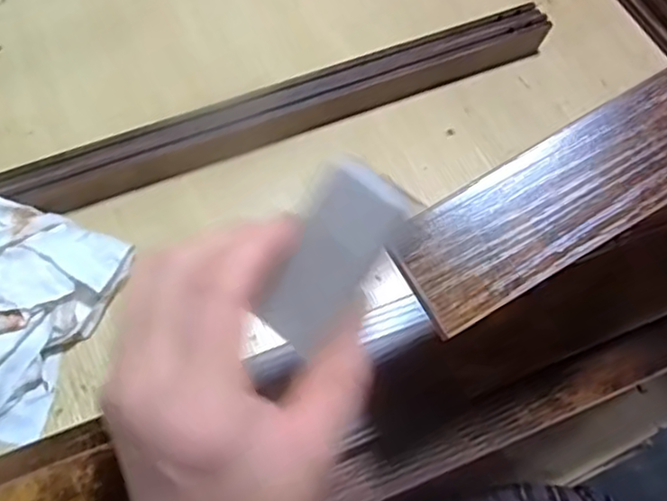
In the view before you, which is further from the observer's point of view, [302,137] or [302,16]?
[302,16]

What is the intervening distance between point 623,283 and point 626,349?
0.122 feet

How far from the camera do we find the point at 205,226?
0.559 meters

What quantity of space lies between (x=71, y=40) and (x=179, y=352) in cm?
48.7

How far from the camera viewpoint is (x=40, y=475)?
0.328 metres

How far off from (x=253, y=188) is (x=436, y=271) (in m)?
0.333

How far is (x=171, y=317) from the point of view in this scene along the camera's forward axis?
22.3cm

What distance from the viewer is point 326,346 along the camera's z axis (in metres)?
0.247

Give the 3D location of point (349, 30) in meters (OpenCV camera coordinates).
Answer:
(0.015, -0.216, 0.624)

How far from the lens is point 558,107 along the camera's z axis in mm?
619

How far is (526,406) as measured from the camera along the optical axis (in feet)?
1.227

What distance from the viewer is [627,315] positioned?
395 mm

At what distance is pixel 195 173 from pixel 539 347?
31.5 cm

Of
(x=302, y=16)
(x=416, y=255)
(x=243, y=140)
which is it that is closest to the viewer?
(x=416, y=255)

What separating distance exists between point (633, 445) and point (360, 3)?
1.484ft

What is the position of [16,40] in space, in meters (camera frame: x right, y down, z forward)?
(-0.301, -0.200, 0.592)

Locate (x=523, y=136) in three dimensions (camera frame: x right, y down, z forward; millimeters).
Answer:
(172, -106, 603)

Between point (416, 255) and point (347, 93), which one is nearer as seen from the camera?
point (416, 255)

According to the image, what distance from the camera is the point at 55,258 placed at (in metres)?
0.483

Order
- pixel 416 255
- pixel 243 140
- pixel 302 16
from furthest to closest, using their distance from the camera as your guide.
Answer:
pixel 302 16 → pixel 243 140 → pixel 416 255

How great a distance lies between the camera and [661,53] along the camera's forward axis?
0.653m
